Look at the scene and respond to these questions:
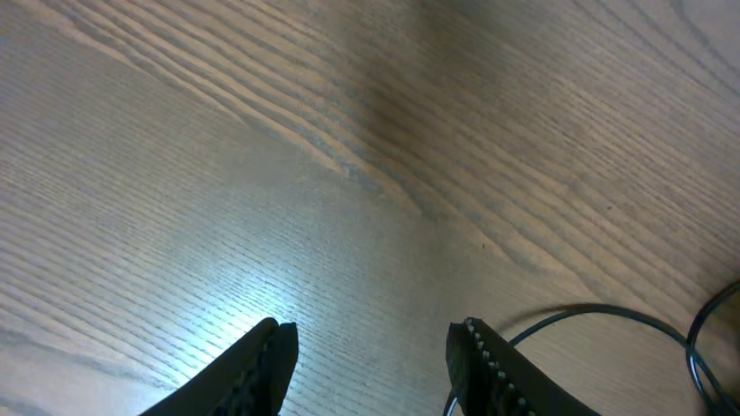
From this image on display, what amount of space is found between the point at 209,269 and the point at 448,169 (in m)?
0.181

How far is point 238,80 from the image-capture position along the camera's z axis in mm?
257

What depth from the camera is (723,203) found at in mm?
295

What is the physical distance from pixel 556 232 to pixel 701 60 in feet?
0.587

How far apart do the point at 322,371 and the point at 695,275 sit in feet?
0.980

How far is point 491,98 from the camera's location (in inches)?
10.80

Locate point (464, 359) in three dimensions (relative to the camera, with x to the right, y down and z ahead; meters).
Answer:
(0.017, 0.029, 0.071)

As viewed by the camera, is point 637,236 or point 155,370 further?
point 637,236

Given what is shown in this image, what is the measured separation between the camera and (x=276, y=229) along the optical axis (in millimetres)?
260

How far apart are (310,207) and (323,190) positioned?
15 mm

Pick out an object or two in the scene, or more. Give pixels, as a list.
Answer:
- cable (602, 310)

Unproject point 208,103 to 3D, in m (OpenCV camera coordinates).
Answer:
(-0.112, -0.071, 0.255)

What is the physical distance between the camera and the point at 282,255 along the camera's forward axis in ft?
0.856

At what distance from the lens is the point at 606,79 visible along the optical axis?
283mm

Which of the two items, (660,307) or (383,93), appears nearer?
(383,93)

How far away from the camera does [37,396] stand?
0.808 feet

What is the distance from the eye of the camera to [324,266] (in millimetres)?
264
